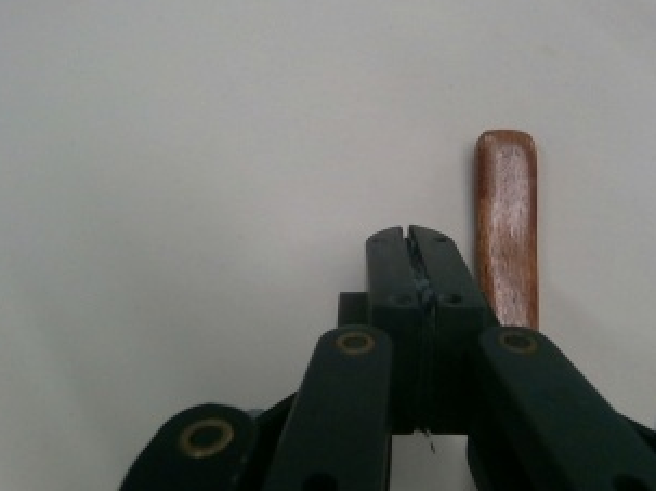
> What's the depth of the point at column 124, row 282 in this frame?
The point at column 124, row 282 sits about 14.0 cm away.
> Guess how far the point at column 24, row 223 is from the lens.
Close to 15.2 cm.
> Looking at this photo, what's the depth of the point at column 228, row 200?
Approximately 14.2 cm.
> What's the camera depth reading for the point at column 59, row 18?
It's about 17.7 cm away.
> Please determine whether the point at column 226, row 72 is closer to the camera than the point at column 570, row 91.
No.
